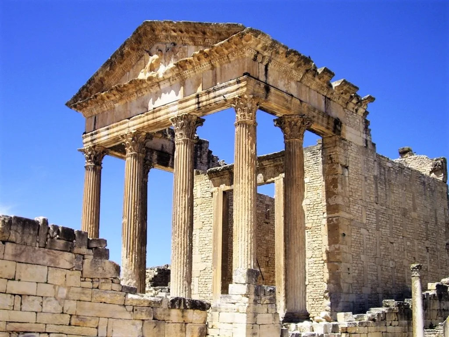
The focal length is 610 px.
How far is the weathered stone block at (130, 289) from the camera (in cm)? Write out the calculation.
Opposite edges: (121, 288), (137, 290)
True size ≈ 28.4 cm
Size in pixels = √((137 - 121)² + (290 - 288)²) = 16 px
Distance from the camera = focal length × true size / size in pixels = 610 × 28.4 / 16 = 1082.8 cm
